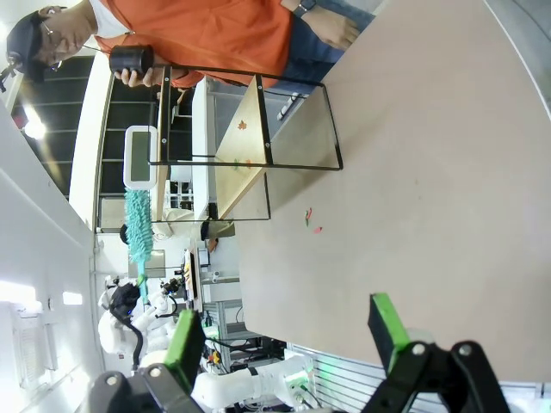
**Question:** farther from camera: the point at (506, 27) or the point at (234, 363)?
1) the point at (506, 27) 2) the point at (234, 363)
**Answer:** 2)

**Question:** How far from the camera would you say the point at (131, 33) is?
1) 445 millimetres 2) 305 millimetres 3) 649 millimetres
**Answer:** 3)

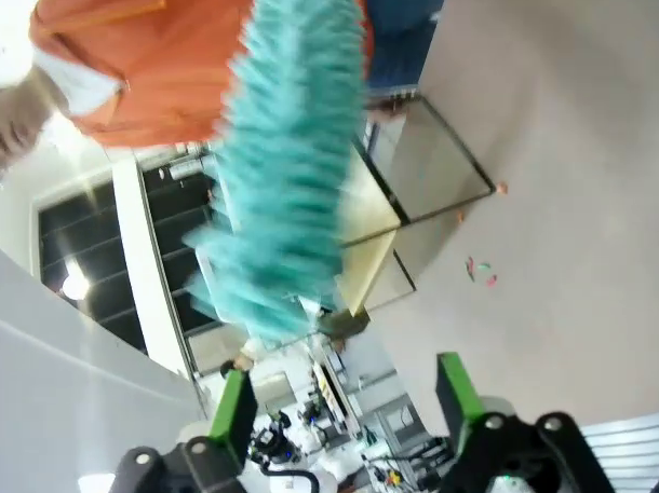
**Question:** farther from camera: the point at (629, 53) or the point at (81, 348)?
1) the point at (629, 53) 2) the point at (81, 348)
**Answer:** 2)

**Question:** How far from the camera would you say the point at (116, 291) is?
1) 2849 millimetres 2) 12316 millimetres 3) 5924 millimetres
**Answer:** 3)

